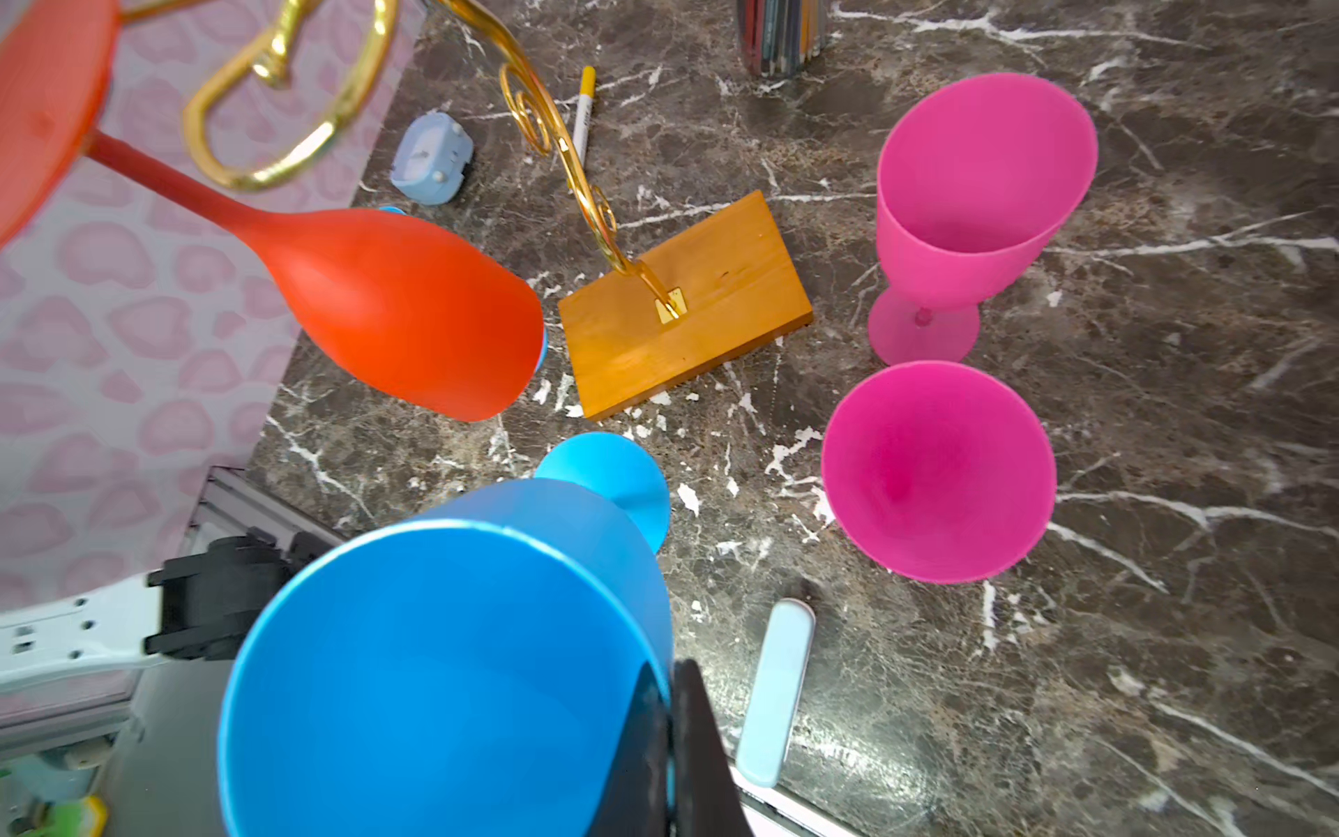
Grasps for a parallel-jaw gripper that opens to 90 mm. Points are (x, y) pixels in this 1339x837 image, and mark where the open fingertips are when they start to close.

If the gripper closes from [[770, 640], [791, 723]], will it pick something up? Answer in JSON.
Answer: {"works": false, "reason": "too_narrow"}

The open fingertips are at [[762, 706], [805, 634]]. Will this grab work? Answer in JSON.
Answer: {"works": false, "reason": "too_narrow"}

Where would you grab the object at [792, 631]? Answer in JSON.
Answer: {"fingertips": [[746, 665], [817, 697]]}

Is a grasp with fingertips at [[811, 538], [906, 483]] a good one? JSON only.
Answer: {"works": true}

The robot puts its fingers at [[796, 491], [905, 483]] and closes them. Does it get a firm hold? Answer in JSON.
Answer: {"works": true}

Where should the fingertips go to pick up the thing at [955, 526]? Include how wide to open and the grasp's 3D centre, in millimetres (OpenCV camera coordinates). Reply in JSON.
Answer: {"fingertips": [[835, 558], [1054, 520]], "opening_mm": 88, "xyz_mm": [120, 49, 206]}

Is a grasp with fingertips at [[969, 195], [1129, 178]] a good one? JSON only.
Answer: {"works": true}

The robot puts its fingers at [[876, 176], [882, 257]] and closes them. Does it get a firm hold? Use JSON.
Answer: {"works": false, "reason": "too_narrow"}

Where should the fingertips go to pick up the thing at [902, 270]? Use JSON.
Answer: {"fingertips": [[863, 242], [1077, 236]]}

